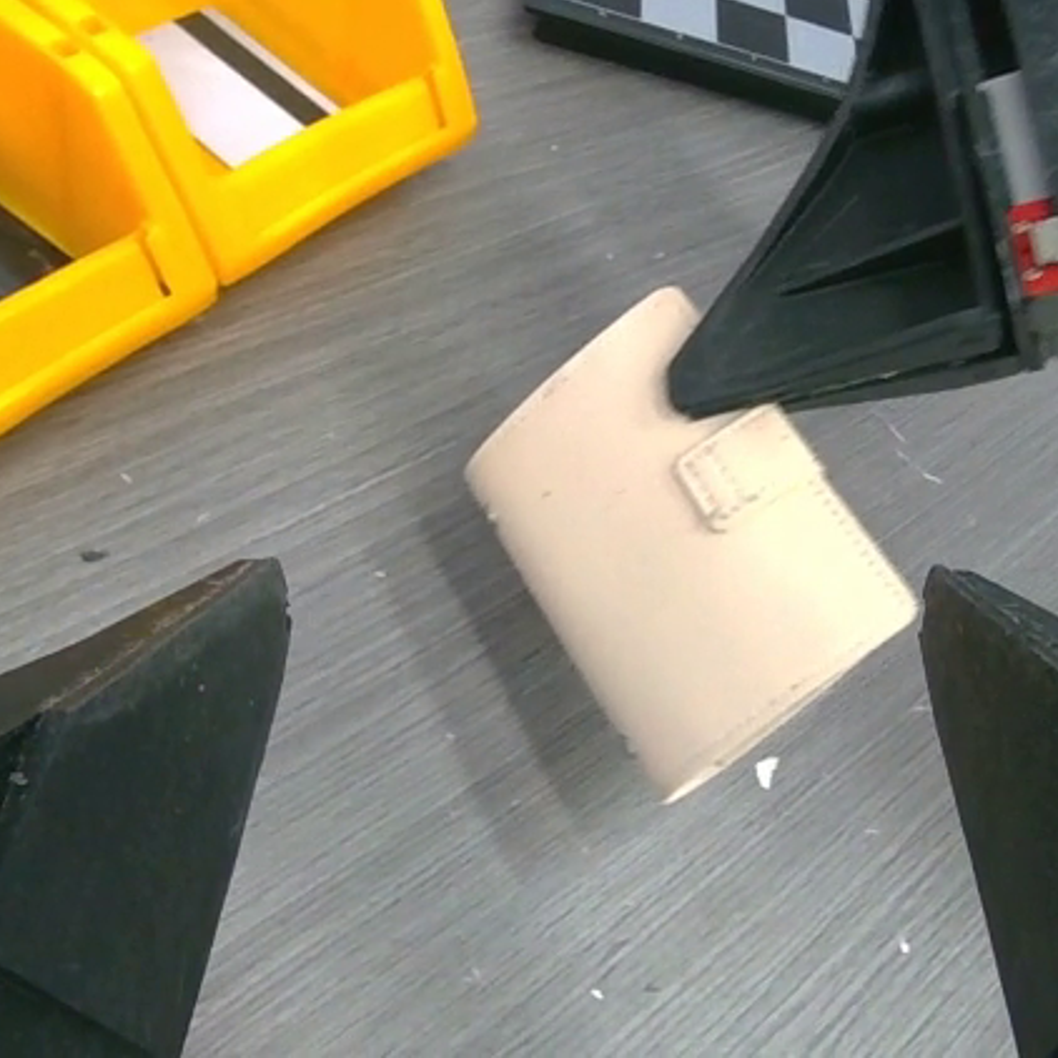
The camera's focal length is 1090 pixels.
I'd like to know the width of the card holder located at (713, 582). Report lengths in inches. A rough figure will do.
3 inches

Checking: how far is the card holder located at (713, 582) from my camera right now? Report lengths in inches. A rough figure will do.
10 inches

